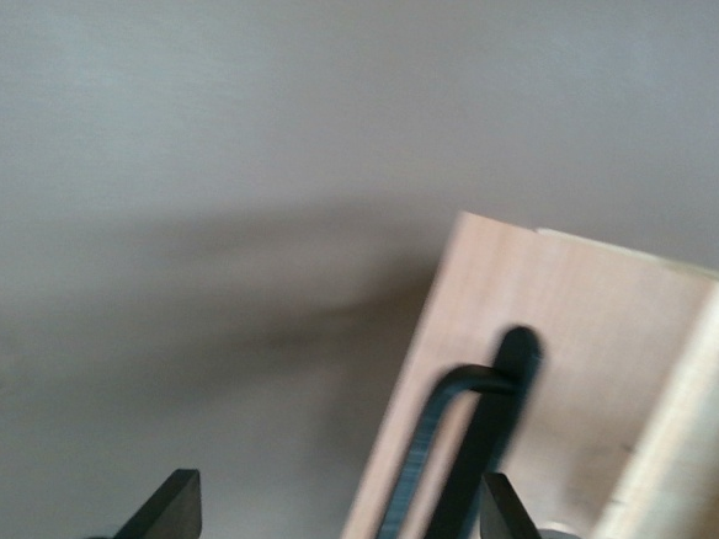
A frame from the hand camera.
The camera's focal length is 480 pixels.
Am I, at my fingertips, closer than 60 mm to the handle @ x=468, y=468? no
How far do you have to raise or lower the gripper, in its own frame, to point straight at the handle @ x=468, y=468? down: 31 mm
